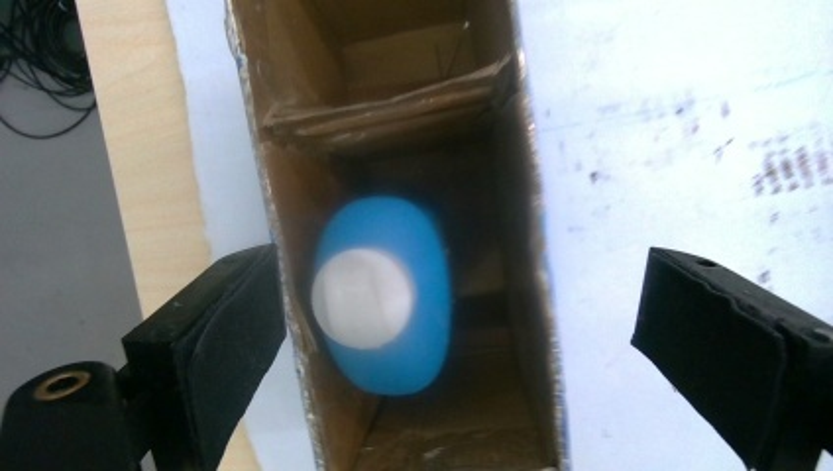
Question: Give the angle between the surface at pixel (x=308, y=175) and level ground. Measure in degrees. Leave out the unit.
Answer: 87

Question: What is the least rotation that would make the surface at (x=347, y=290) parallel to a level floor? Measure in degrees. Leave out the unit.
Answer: 5

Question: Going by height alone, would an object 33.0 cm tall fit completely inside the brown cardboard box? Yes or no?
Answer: No

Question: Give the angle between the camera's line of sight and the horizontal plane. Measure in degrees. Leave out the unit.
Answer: 83

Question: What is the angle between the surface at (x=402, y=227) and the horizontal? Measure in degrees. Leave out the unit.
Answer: 53

